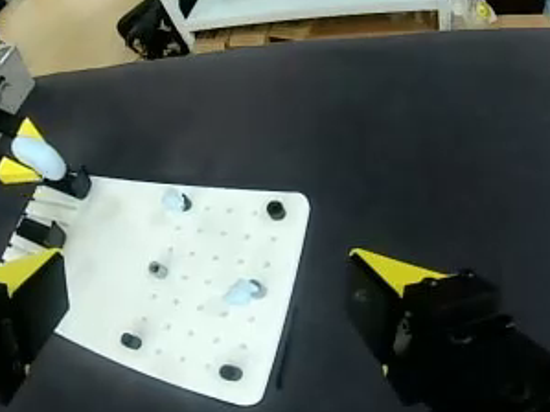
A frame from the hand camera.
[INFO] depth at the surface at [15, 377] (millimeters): 71
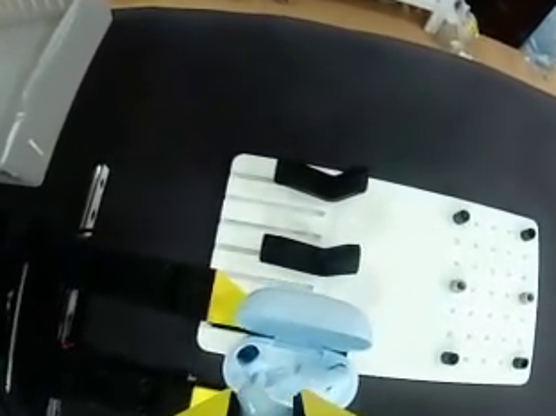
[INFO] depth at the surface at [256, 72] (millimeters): 345
